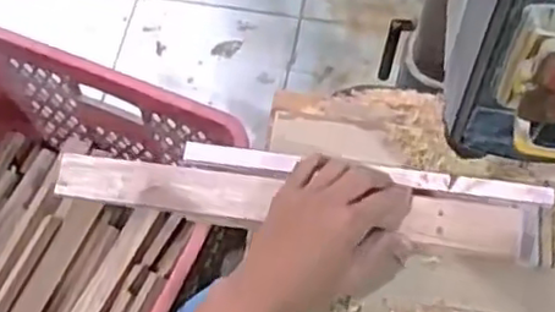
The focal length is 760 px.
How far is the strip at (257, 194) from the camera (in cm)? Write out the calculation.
Opposite edges: (56, 174), (537, 237)
Physical size ≈ 39.2 cm
Apparent size = sqrt((537 - 56)^2 + (237 - 174)^2) = 485 px
Distance = focal length * physical size / apparent size = 760 * 39.2 / 485 = 61.4 cm
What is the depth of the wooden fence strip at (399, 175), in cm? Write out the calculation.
Opposite edges: (183, 152), (554, 199)
Physical size ≈ 31.0 cm
Apparent size = sqrt((554 - 183)^2 + (199 - 152)^2) = 374 px
Distance = focal length * physical size / apparent size = 760 * 31.0 / 374 = 63.0 cm
